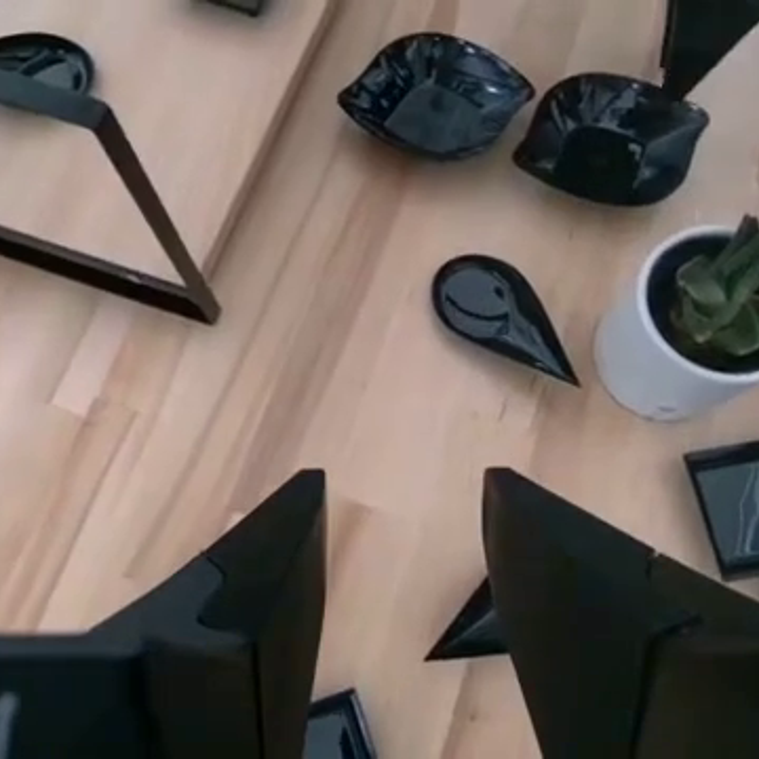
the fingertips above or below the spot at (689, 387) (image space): Below
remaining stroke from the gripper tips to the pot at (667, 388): 20.0cm
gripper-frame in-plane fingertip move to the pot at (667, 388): Right by 13.8cm and down by 5.3cm
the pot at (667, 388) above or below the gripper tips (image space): Above
